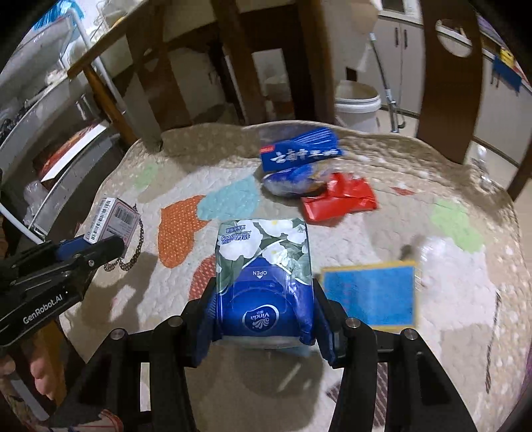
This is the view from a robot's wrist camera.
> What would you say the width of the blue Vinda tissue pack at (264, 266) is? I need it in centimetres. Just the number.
4.8
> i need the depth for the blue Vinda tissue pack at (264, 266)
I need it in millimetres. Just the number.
100
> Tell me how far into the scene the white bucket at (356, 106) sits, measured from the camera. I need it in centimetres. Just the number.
58.2
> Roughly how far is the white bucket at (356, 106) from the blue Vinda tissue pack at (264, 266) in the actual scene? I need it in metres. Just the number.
0.747
